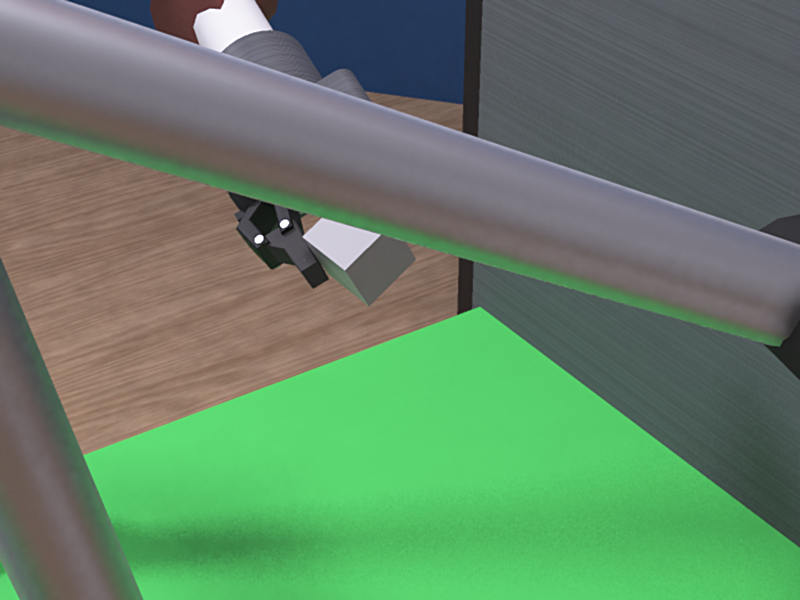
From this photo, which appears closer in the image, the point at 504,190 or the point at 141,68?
the point at 141,68

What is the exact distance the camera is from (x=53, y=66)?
484 millimetres

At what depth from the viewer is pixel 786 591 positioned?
1.023m

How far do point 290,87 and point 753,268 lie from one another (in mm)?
228

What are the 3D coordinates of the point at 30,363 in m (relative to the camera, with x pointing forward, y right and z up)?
(0.553, -0.142, -0.024)

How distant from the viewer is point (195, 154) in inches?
20.32

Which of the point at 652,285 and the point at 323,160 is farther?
the point at 652,285

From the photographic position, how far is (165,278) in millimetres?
2913

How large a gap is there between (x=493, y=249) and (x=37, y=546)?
222 millimetres

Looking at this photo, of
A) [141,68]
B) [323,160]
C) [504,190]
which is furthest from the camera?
[504,190]

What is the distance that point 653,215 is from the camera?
60.8cm

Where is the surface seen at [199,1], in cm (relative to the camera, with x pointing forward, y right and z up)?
(81.8, -11.4, 17.0)

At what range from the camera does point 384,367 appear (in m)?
1.254

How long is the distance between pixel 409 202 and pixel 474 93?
6.256 feet

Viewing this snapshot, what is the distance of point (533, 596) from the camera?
1.018m

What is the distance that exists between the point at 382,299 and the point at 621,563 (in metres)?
1.822

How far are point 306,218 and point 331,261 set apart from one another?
2.436 m

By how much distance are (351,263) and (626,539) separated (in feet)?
1.533

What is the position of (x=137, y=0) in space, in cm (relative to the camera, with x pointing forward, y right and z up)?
(375.0, -68.4, 78.1)

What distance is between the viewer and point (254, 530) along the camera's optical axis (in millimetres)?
1076

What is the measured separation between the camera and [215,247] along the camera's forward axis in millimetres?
3018

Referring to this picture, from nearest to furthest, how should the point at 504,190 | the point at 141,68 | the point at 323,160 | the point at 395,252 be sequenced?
the point at 141,68 → the point at 323,160 → the point at 504,190 → the point at 395,252

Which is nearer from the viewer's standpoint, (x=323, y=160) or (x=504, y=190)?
(x=323, y=160)
